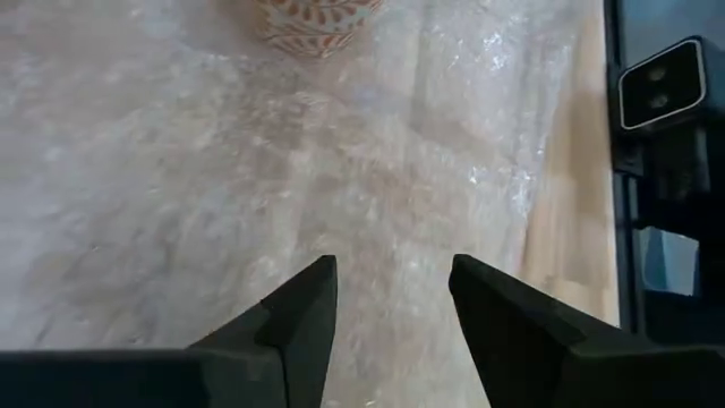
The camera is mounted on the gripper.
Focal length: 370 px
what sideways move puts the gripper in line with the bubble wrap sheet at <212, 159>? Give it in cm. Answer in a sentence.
The off-center distance of the bubble wrap sheet at <212, 159> from the gripper centerline is 7.7 cm left.
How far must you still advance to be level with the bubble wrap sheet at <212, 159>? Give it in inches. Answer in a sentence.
Projected onto the approach axis, the distance from the fingertips to the bubble wrap sheet at <212, 159> comes to 2.4 in.
